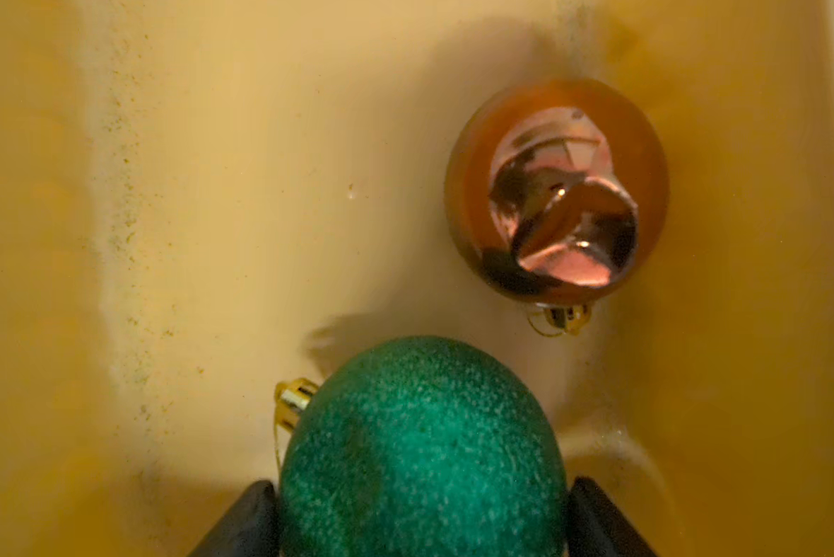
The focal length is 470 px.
To crop away whatever lies beyond the green bauble, on the side opposite the shiny copper-brown ornament, which edge of the image would you trim, right or left?
Answer:
Left.
Which of the green bauble or the shiny copper-brown ornament sits with a smaller gap to the image's upper border?
Answer:
The shiny copper-brown ornament.
From the camera's view, to catch the shiny copper-brown ornament before it topples sideways into the green bauble, put the support on its right or left side?
Answer:
Left.
